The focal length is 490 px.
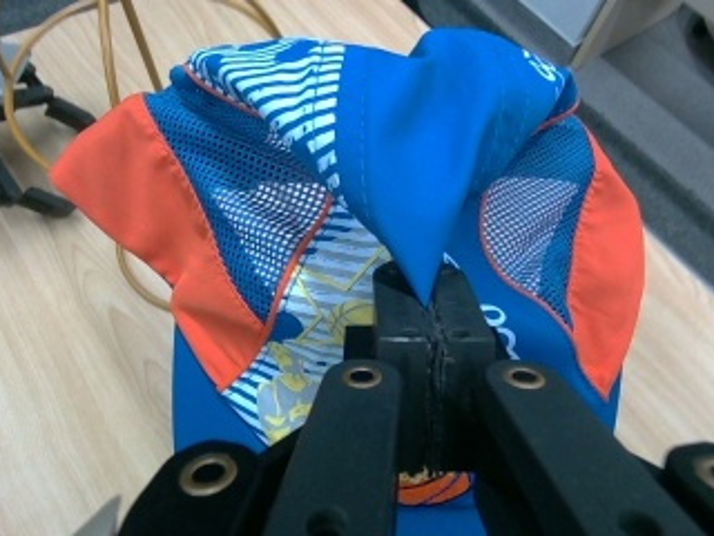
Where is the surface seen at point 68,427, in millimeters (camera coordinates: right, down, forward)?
(-213, 118, 365)

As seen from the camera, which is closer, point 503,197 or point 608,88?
point 503,197

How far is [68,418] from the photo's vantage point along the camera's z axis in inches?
14.48

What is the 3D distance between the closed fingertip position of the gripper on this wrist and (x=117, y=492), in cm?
33.6

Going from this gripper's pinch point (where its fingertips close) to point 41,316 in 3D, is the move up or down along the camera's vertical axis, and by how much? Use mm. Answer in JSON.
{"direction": "down", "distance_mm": 33}

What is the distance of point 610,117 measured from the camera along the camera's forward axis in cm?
142.3

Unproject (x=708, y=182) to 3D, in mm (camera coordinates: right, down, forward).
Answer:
(1010, -247, 1346)

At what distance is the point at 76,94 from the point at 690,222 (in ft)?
4.662

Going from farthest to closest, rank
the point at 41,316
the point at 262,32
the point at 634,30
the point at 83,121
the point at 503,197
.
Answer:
the point at 634,30 → the point at 262,32 → the point at 83,121 → the point at 41,316 → the point at 503,197

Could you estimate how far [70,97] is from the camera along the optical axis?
1.681 feet

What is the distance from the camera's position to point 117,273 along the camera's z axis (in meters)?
0.423

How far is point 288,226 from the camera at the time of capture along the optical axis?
129 millimetres

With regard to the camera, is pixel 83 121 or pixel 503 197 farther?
pixel 83 121

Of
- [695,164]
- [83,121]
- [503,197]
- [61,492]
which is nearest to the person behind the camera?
[503,197]

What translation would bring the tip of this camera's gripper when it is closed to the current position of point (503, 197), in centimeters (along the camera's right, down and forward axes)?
(2.7, -2.6, 1.9)

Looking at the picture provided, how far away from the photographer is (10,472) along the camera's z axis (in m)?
0.349

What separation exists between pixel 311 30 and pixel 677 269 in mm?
490

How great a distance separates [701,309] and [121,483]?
1.742 feet

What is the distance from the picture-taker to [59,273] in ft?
1.374

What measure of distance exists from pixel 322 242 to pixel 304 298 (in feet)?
0.054

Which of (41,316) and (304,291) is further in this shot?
(41,316)

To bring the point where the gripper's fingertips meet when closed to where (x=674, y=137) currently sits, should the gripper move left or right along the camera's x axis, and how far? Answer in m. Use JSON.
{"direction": "right", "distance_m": 0.944}

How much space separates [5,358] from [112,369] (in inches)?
3.22

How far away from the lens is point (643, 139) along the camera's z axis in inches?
54.94

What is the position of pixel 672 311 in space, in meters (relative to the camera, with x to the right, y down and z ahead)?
(0.306, 0.042, 0.456)

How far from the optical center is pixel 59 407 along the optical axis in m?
0.371

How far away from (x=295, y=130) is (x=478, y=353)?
59mm
